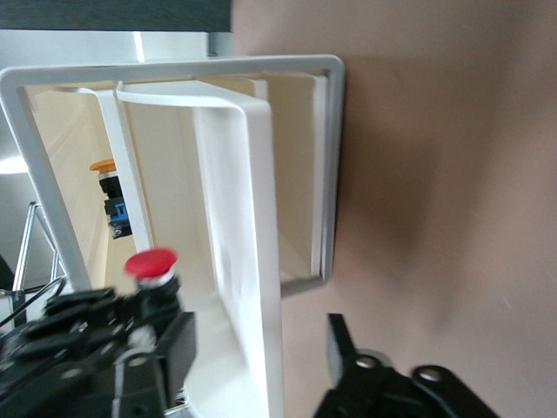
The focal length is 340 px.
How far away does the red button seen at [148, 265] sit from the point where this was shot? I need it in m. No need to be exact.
approximately 0.26 metres
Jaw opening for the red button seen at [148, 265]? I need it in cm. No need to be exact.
approximately 4 centimetres
